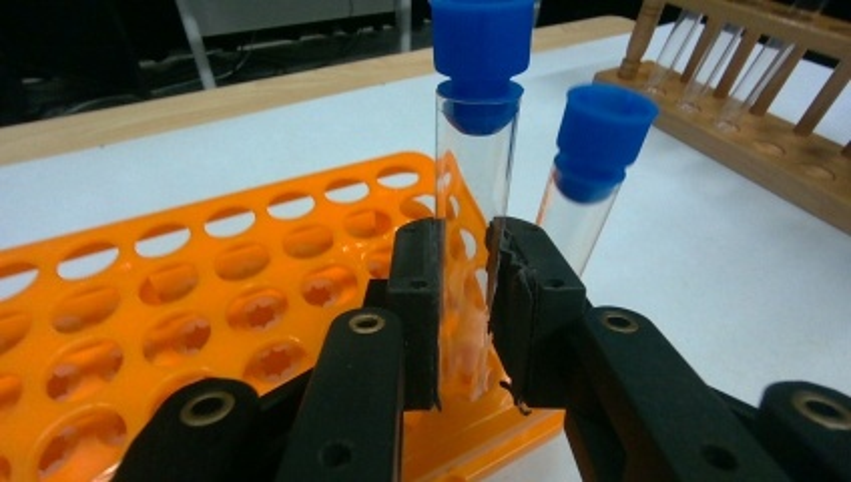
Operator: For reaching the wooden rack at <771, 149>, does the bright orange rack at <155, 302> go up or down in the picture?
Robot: up
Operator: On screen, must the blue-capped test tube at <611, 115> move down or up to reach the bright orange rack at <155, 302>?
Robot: down
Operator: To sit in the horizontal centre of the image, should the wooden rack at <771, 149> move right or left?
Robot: left
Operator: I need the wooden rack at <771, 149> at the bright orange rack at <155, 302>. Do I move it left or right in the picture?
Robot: left
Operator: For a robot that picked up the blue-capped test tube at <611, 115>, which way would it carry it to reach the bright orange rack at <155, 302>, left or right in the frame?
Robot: left
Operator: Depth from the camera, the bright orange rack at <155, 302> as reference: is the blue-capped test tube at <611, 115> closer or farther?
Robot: closer
